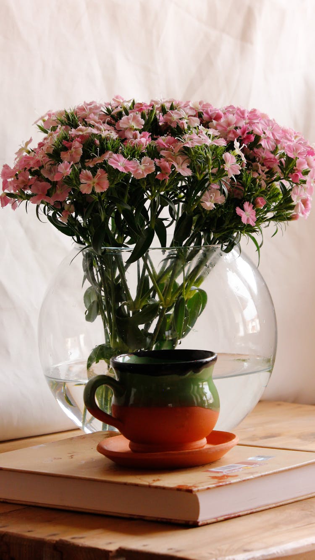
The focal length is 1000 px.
<question>Check which is bigger: the terracotta saucer or the ceramic rim of cup at (164, 361).</question>
<answer>terracotta saucer</answer>
<question>Teleop here, how wide is the ceramic cup at (160, 398) so I can set the jaws, in centimetres?</question>
<answer>10.4</answer>
<question>What's the overall length of the terracotta cup base, in centimetres?</question>
<answer>5.9</answer>
<question>What's the as-the-crow-flies distance from the ceramic rim of cup at (164, 361) to the terracotta saucer at (168, 458), in centimetres?</question>
<answer>9.4</answer>
<question>In this image, is the round glass vase at (157, 321) narrower than 40 cm? True or false?</question>
<answer>true</answer>
